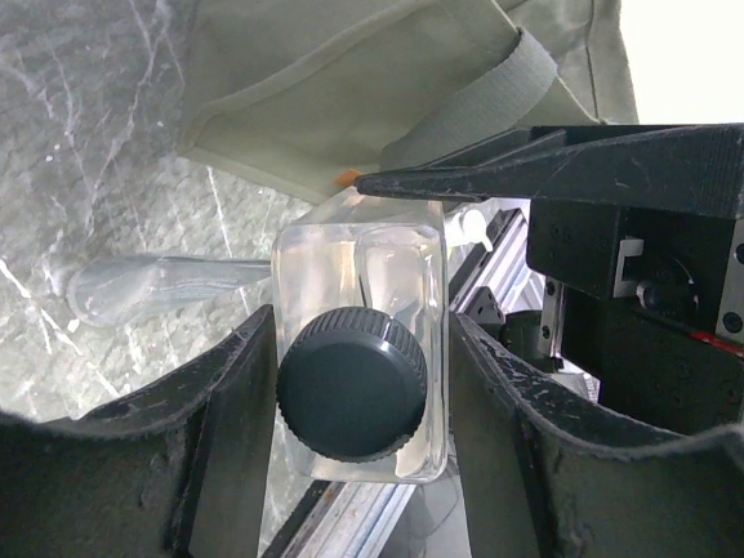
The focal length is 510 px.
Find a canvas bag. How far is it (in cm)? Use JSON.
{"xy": [344, 54], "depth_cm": 30.2}
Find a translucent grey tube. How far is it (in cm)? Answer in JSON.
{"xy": [119, 290], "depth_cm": 27.7}
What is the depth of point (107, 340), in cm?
37.3
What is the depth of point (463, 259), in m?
0.729
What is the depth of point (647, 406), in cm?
16.4
